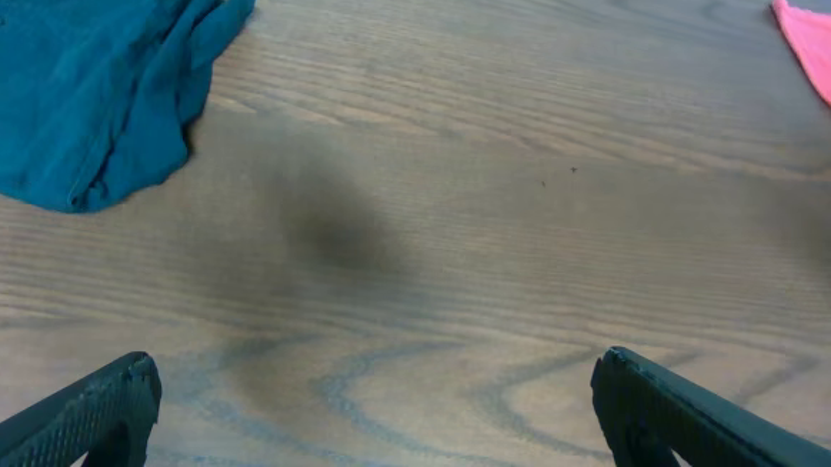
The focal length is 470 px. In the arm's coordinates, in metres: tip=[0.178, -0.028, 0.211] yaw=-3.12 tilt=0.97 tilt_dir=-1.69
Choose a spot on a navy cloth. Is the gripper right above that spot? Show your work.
Navy cloth: at (74, 39)
Spot straight below the gripper: (301, 433)
Offset right in the picture ≈ -0.200 m
Offset up in the picture ≈ 0.268 m
Picture right, in the arm's axes = (cos(yaw), sin(yaw)) = (cos(-3.12), sin(-3.12)) = (-1.000, -0.022)
Picture up, in the arm's axes = (-sin(yaw), cos(yaw)) = (0.022, -1.000)
Move = offset right × picture right + offset up × picture up = -0.200 × (-1.000, -0.022) + 0.268 × (0.022, -1.000) = (0.206, -0.264) m
New position = tip + move = (0.178, -0.028) + (0.206, -0.264) = (0.384, -0.292) m
Length of the move = √(0.206² + (-0.264)²) = 0.335 m
Lined up (within 0.02 m)? 0.335 ≥ 0.02, so no
